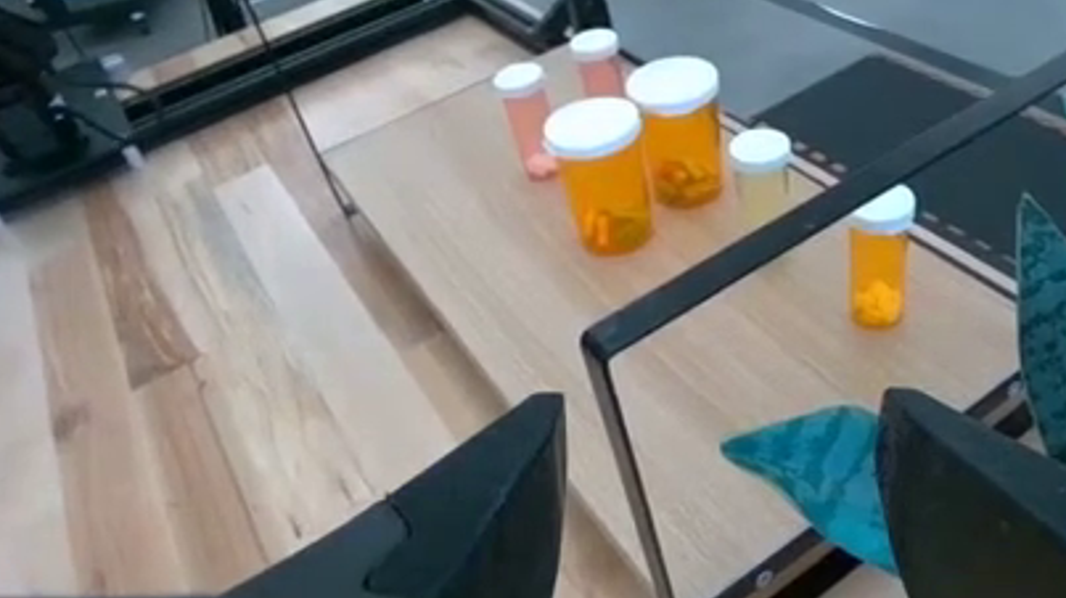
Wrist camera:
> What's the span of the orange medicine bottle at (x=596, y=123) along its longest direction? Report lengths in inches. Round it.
Looks like 3 in.
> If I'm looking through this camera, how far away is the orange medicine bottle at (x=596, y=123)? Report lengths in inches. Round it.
The depth is 15 in.
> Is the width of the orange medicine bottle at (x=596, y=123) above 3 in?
No.
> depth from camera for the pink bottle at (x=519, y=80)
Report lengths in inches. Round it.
About 18 in from the camera.
